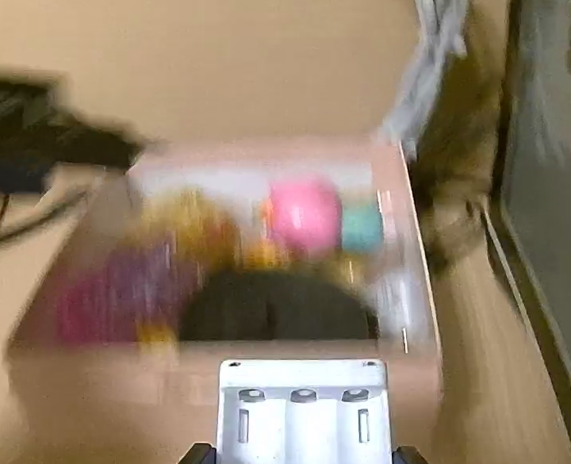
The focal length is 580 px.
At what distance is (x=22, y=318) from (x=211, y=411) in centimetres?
10.3

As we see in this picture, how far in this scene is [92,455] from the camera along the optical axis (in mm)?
275

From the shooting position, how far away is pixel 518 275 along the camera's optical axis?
32.4cm

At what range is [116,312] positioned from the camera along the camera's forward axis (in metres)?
0.288

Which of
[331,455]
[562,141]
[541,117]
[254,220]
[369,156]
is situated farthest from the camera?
[369,156]

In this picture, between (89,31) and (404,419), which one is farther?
(89,31)

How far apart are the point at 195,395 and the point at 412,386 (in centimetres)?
9.2

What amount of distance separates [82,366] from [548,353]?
222 mm

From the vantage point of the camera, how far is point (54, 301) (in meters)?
0.288

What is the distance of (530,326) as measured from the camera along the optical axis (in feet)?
1.065

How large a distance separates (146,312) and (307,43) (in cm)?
22.7

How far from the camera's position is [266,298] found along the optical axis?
0.873ft

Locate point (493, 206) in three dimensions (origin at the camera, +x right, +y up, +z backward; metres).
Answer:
(0.135, 0.019, -0.373)

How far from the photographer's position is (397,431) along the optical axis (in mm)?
249

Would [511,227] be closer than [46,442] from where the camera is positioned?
No

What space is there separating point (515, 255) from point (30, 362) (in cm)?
26.6

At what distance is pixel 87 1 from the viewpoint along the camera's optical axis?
1.294 ft

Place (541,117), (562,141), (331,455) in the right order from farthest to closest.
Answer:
(541,117) → (562,141) → (331,455)

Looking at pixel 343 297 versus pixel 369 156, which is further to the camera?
pixel 369 156

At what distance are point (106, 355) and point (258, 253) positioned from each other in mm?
104

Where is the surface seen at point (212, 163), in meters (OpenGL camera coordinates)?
(-0.048, 0.046, -0.396)

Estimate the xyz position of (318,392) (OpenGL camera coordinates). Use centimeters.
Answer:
(0.8, -4.1, -14.8)

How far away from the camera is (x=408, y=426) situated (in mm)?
247
